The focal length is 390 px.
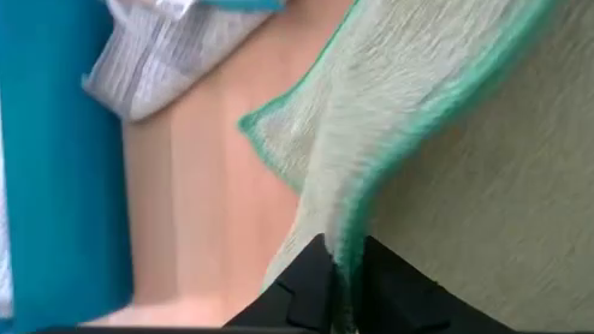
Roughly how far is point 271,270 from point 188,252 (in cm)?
6.7

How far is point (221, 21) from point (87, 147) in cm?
13.1

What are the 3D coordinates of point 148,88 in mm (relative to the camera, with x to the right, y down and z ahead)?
(-83, -44, 222)

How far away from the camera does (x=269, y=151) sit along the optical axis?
0.172 metres

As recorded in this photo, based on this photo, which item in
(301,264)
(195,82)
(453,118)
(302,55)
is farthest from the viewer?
(195,82)

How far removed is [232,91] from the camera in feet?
0.631

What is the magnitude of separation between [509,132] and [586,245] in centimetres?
3.5

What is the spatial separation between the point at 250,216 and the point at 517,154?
11.5 cm

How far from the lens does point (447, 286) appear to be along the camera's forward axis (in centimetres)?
11.9

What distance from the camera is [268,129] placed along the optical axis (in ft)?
0.562

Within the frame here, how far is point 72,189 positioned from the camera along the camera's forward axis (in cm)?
23.8

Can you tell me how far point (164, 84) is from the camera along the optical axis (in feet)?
0.700

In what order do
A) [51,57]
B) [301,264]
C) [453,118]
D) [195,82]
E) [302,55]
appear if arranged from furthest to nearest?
[51,57] → [195,82] → [302,55] → [453,118] → [301,264]

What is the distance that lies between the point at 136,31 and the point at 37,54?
0.191ft

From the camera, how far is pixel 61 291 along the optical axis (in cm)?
22.3

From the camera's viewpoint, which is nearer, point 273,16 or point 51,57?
point 273,16

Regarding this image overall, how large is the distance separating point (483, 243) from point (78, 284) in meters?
0.225

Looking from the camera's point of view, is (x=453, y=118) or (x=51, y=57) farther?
(x=51, y=57)

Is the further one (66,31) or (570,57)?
(66,31)

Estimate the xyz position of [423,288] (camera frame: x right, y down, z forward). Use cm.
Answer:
(2.4, 2.3, 7.1)

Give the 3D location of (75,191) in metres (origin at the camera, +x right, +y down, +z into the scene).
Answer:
(-0.135, 0.015, 0.239)

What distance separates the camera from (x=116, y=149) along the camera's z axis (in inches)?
10.38

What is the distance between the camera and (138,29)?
0.786 feet
